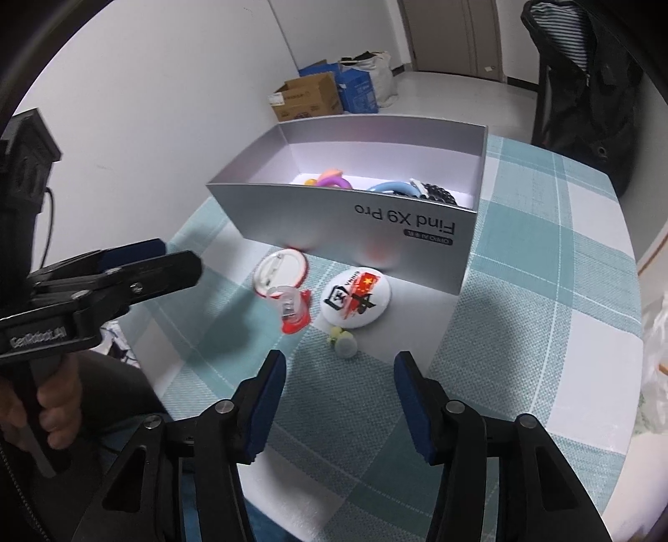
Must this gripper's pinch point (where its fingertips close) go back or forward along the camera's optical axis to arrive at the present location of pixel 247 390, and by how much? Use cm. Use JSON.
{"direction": "back", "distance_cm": 4.6}

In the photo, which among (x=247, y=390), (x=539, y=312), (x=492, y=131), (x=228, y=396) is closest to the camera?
(x=247, y=390)

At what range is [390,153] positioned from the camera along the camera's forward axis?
179mm

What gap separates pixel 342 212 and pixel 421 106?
1.54 meters

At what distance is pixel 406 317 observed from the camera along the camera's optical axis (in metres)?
0.14

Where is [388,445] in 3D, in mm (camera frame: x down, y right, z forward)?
(74, 22, 104)

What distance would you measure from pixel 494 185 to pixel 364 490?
23.1 cm

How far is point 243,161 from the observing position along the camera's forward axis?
18.3 centimetres

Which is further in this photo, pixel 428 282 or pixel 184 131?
pixel 184 131

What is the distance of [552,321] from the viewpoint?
10.9cm

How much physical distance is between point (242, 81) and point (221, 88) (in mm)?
110

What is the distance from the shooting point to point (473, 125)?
12.5cm

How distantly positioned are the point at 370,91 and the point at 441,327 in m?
1.42

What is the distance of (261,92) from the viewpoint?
2.854 feet

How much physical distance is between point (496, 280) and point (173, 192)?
1.06 metres

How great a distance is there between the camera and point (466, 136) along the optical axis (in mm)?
135

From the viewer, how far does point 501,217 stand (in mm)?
156

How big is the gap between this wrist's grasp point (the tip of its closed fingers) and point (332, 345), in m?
0.01

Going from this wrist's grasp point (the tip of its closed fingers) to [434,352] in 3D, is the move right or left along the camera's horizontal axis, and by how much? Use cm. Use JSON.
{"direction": "right", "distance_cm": 4.7}

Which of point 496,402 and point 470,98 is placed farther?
point 470,98

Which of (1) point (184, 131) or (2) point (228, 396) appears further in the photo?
(1) point (184, 131)

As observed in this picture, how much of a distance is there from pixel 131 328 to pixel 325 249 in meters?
0.22

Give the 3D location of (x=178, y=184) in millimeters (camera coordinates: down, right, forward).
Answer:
(-407, -634, 795)

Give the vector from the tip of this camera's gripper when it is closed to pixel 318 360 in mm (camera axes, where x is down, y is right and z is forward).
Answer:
(2, -13, 7)

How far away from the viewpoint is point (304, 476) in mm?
103

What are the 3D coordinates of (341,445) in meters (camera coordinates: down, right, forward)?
(0.076, 0.000, 0.109)

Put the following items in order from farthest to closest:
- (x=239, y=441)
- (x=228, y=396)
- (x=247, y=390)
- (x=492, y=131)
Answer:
(x=492, y=131) > (x=228, y=396) > (x=247, y=390) > (x=239, y=441)
